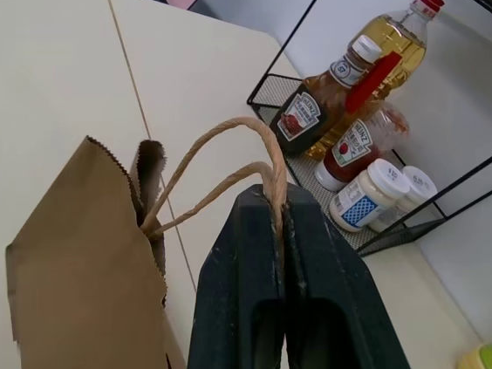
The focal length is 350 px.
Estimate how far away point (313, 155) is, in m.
0.565
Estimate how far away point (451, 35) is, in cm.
53.9
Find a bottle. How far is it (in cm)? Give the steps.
Position in the image: (313, 108)
Endpoints: (310, 78), (343, 111)
Apparent size = √((343 - 310)² + (111 - 78)²) = 47 px
Real size ≈ 7.0 cm
Depth = focal length · real size / apparent size = 350 · 7.0 / 47 = 52.1 cm
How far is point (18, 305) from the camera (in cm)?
24.1
